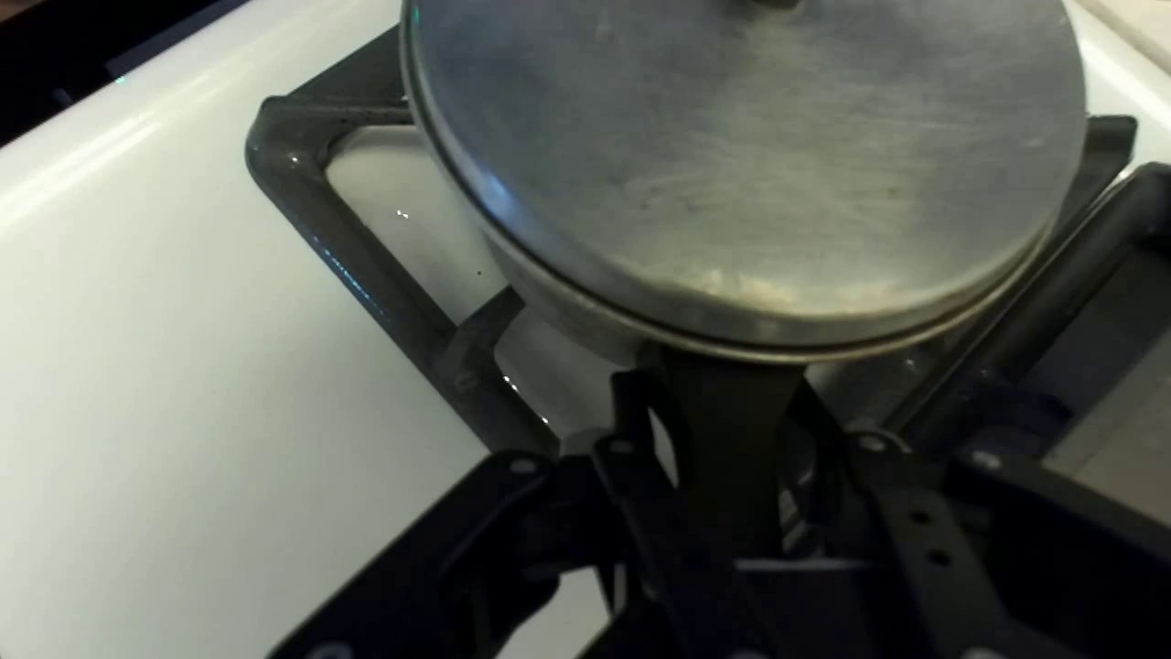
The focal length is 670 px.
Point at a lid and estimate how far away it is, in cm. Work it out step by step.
Location: (782, 172)
Edges: (451, 173), (1073, 173)
Apparent span = 1073 - 451 = 622 px
Actual span ≈ 13.4 cm
Distance = focal length · actual span / apparent span = 670 · 13.4 / 622 = 14.4 cm
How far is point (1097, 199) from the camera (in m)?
0.266
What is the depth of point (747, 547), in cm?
12.7
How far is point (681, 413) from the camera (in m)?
0.138
